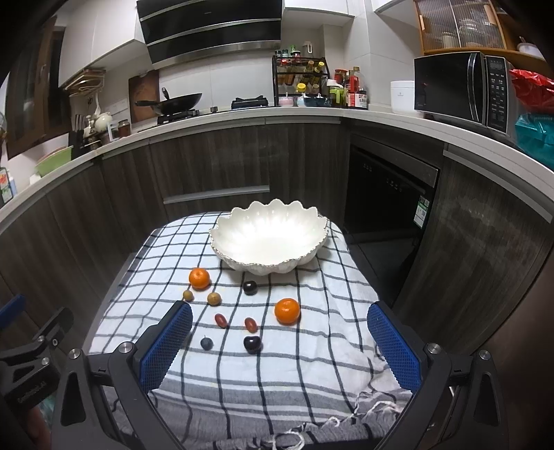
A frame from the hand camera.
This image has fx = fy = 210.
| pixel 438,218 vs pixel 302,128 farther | Pixel 302,128. |
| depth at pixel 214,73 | 1094 millimeters. |
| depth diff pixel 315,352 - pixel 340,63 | -721 millimeters. |
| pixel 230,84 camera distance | 1160 millimeters. |
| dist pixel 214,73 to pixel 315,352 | 1622 millimeters. |
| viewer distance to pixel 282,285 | 433 millimeters. |
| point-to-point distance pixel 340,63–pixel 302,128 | 720 millimeters. |
